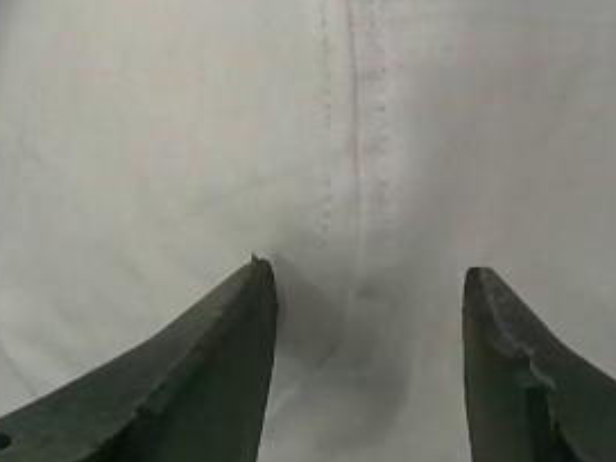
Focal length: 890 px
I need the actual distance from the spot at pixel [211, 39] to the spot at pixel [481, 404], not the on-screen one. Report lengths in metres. 0.077 m
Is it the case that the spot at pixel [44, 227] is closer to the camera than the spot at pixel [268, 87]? no
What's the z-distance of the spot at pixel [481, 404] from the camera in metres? 0.118 m
